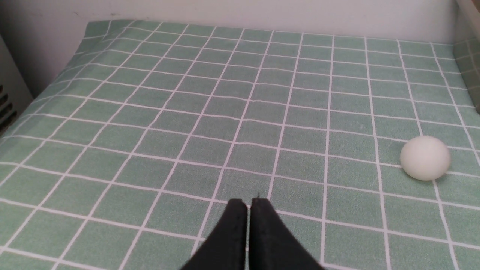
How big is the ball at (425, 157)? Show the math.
True span ~ 3.9 cm
Opposite edges: (425, 135), (425, 180)
Span in the image = 180 - 135 = 45 px
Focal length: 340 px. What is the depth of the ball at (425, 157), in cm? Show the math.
Distance = focal length * true span / span in the image = 340 * 3.9 / 45 = 29.5 cm
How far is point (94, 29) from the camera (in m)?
0.548
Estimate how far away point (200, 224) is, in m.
0.265
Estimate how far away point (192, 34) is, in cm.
50.4
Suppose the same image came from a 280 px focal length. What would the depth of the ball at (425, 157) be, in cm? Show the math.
Distance = focal length * true span / span in the image = 280 * 3.9 / 45 = 24.3 cm
